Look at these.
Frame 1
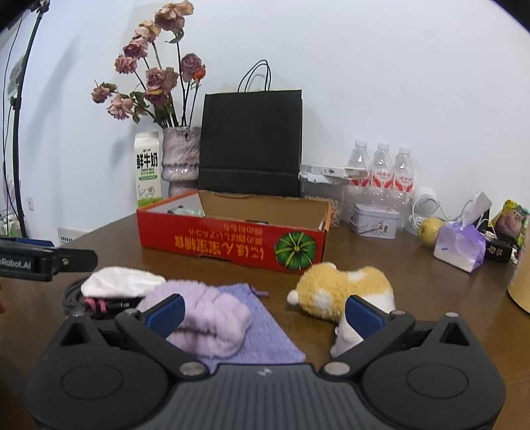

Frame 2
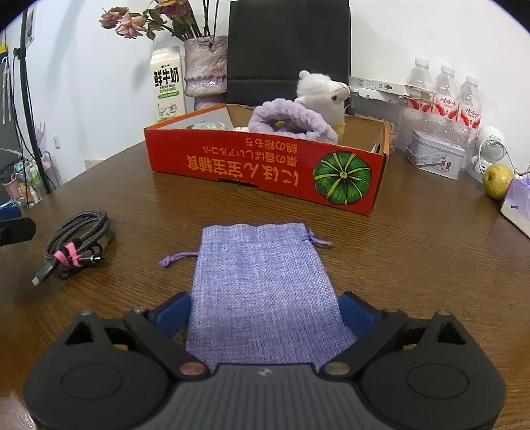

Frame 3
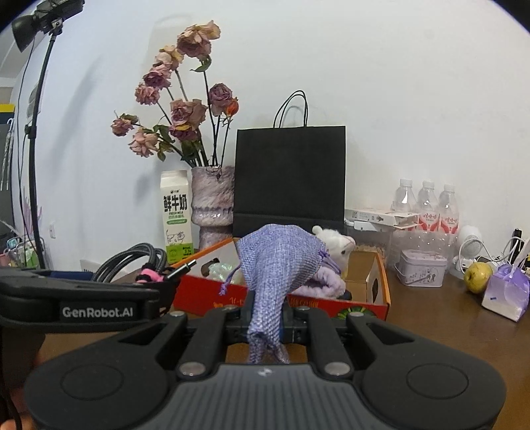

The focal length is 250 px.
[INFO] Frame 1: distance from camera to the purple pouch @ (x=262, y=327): 23.6 centimeters
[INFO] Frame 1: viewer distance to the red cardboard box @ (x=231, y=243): 36.9 centimeters
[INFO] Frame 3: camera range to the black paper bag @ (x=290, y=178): 52.5 centimeters
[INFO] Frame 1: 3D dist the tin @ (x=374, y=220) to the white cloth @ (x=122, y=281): 51.2 centimeters
